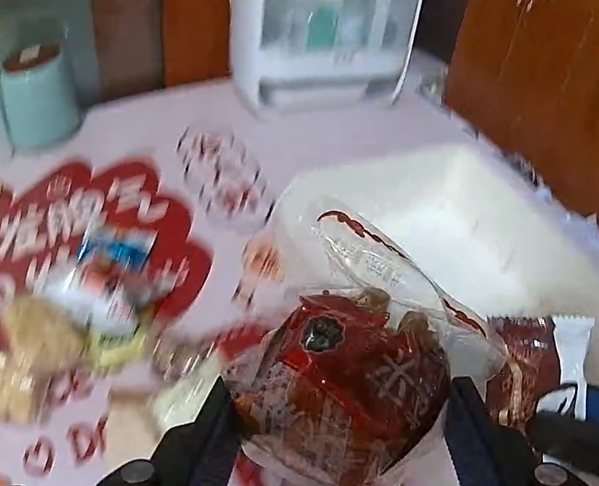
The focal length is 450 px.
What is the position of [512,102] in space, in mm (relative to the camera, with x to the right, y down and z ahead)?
(1014, -701, 1921)

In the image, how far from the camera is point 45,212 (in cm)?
47.7

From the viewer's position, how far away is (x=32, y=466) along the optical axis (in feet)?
0.914

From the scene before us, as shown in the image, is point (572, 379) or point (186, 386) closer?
point (572, 379)

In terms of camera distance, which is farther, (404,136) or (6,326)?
(404,136)

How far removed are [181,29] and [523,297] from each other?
635 mm

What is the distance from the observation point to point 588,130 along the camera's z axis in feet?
5.176

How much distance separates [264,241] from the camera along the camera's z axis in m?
0.470

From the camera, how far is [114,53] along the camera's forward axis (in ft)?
2.150

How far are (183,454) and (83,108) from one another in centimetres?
75.6

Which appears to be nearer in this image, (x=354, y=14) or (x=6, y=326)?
(x=6, y=326)

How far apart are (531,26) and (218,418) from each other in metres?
2.161

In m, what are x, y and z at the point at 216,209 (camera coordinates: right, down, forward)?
(-0.094, -0.039, 0.500)

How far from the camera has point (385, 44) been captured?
0.605m

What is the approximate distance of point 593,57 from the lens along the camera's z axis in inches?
56.74

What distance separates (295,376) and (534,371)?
106mm

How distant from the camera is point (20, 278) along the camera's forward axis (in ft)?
1.336
